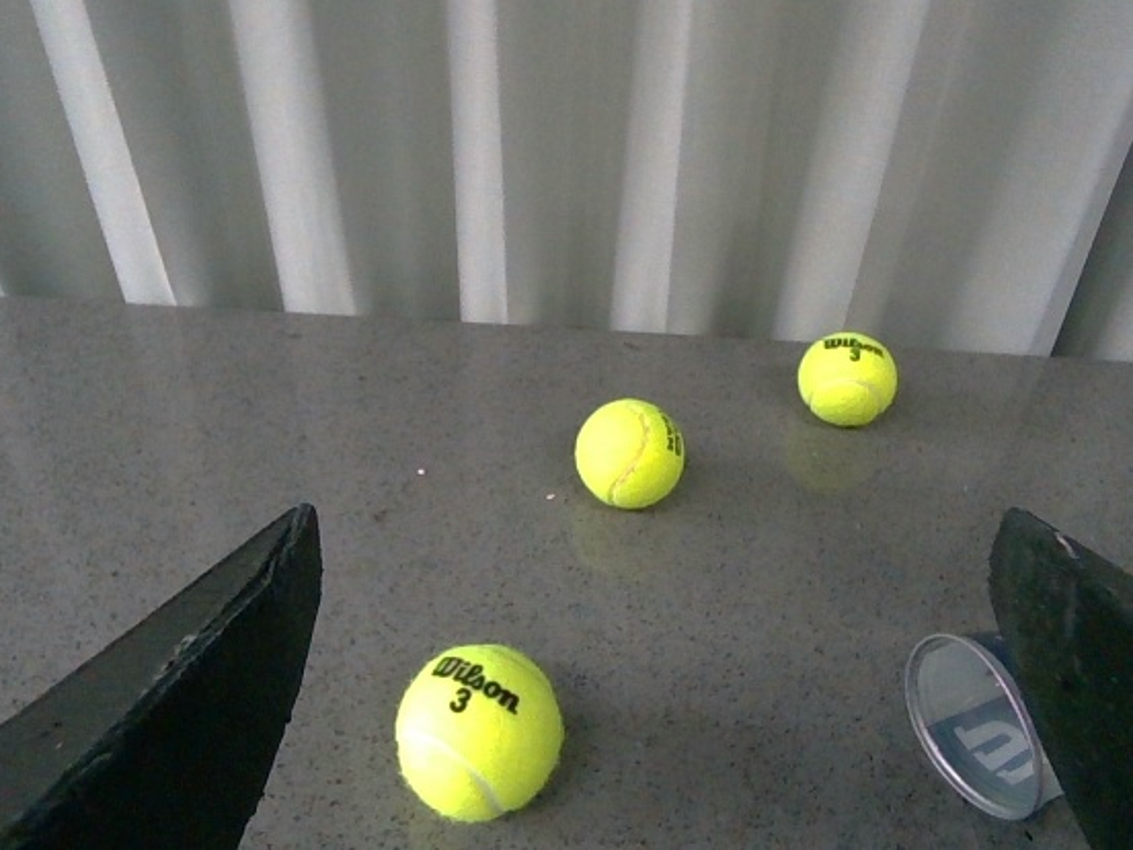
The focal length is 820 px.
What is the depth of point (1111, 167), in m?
0.615
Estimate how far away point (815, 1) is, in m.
0.584
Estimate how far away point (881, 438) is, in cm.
60.0
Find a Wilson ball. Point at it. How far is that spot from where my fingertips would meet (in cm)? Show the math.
Where the fingertips would meet: at (645, 542), depth ~ 10.2 cm
Wilson ball: at (627, 444), depth ~ 48.8 cm
Forward = object depth - fingertip depth = 48.8 - 10.2 = 38.6 cm
Right of the fingertips ~ 2.3 cm
Down from the fingertips ~ 2.3 cm
Total distance = sqrt(forward**2 + right**2 + down**2) = sqrt(38.6**2 + 2.3**2 + 2.3**2) = 38.7 cm
